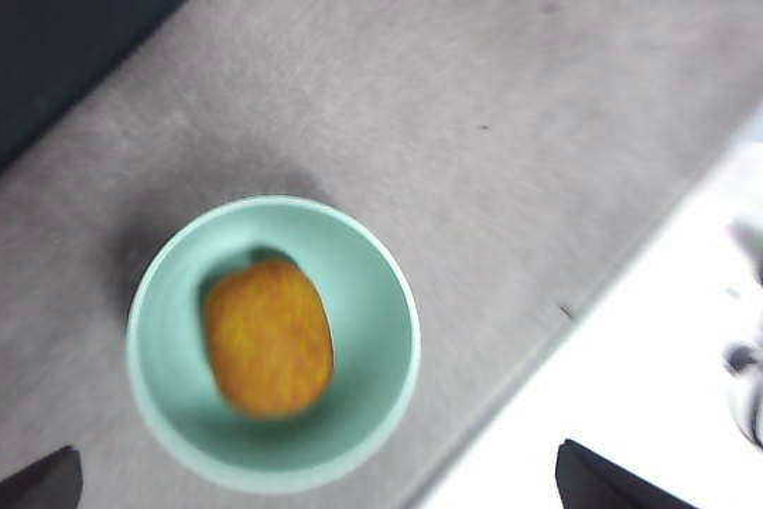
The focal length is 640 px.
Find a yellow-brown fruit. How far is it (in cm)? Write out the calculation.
Pixel: (267, 337)
Edges: (244, 268), (293, 414)
Apparent span = sqrt((293 - 244)**2 + (414 - 268)**2) = 154 px
Physical span ~ 6.8 cm
Distance = focal length * physical span / apparent span = 640 * 6.8 / 154 = 28.3 cm
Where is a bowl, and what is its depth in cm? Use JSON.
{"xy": [163, 390], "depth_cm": 27.0}
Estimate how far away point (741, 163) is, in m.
0.362
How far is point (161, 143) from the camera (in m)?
0.310
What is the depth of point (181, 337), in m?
0.294
